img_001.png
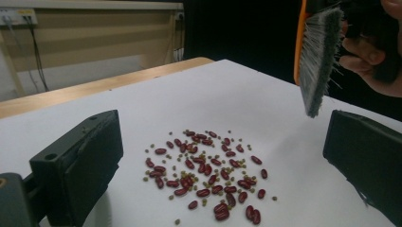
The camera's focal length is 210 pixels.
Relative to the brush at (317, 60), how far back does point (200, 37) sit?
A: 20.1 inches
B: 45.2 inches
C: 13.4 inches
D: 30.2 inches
B
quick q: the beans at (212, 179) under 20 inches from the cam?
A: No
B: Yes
B
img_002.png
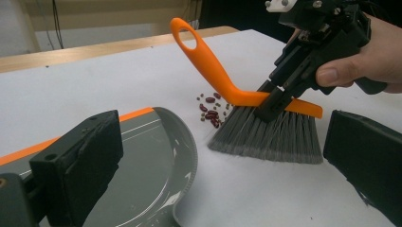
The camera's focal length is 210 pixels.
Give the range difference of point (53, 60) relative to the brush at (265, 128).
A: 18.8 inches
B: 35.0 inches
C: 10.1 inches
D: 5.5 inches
D
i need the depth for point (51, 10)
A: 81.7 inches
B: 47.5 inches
B
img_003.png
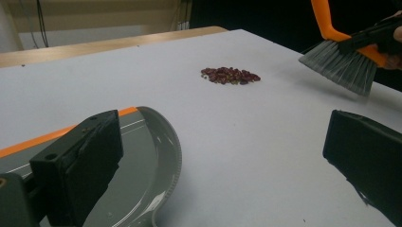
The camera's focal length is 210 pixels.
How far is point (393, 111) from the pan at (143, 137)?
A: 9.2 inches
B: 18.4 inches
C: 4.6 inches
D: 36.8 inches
B
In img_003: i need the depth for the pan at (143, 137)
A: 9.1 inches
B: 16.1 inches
A
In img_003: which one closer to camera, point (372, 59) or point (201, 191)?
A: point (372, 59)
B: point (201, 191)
B
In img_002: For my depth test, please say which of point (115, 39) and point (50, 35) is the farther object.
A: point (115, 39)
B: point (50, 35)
A
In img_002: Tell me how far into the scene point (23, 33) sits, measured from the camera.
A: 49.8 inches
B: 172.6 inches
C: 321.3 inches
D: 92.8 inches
A
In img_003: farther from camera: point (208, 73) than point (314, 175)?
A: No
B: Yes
B
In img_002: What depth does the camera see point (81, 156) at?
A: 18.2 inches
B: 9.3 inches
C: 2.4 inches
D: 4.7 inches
C
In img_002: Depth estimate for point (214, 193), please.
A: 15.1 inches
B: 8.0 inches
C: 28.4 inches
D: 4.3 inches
B
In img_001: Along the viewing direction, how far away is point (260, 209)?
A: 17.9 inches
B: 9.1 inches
B
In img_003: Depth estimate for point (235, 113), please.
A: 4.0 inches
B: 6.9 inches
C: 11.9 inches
C
